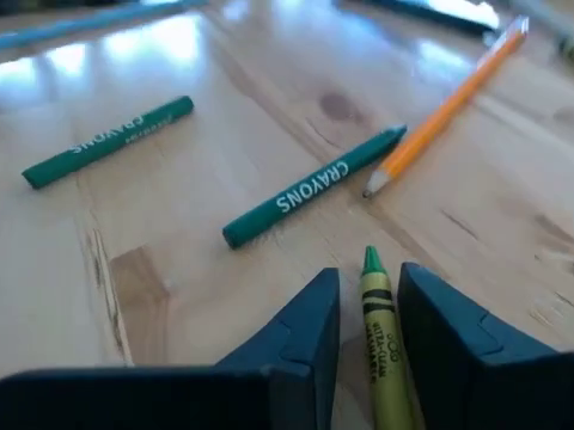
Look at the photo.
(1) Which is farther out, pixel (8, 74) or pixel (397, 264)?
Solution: Pixel (8, 74) is more distant.
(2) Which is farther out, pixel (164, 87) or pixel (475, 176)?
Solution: Pixel (164, 87) is more distant.
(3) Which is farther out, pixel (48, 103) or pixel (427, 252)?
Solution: Pixel (48, 103) is more distant.
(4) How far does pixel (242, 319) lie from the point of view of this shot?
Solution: The camera is 7.3 cm from pixel (242, 319).
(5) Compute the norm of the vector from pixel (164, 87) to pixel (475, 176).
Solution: Looks like 9.8 cm.
